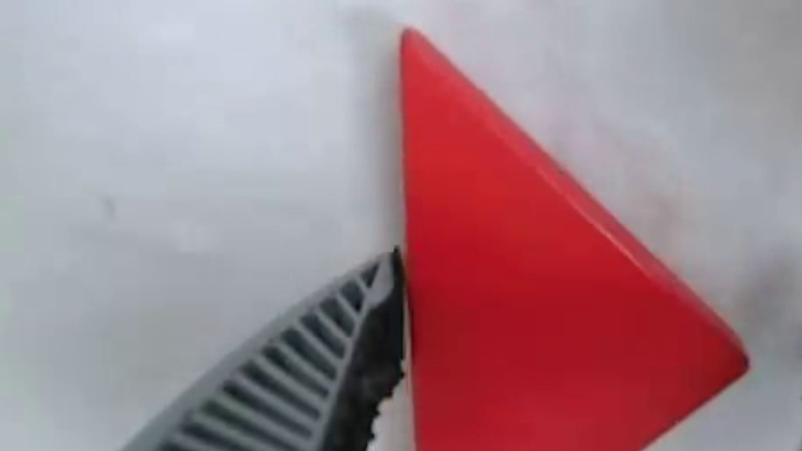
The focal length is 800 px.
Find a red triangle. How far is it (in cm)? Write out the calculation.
Location: (563, 350)
Endpoints: (408, 298), (683, 287)
Size in pixels = √((683 - 408)² + (298 - 287)²) = 275 px
Actual size ≈ 4.0 cm
Depth = focal length × actual size / size in pixels = 800 × 4.0 / 275 = 11.6 cm
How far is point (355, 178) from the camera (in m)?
0.117
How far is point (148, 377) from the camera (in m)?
0.131
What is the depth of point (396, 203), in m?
0.118
